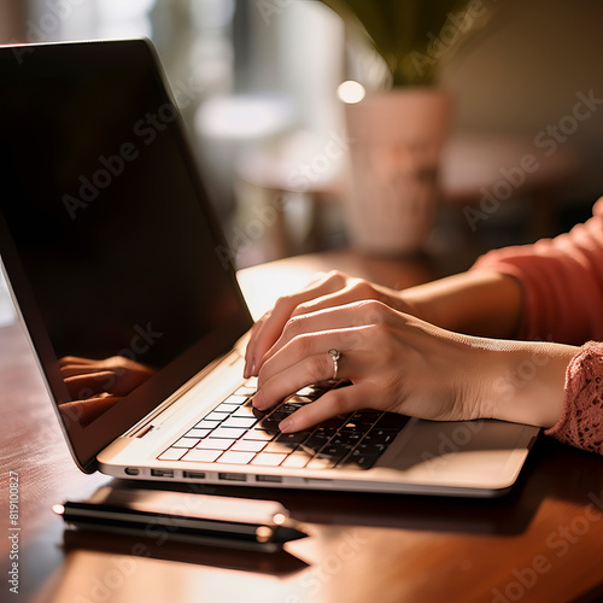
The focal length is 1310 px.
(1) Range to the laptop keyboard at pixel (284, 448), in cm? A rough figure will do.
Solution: 72
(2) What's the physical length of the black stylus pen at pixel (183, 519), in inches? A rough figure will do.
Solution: 5
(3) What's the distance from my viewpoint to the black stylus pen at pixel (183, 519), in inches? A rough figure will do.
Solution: 26
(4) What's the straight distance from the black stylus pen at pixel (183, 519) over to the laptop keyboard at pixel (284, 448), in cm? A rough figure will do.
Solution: 8
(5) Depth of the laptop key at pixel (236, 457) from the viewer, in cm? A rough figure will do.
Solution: 71
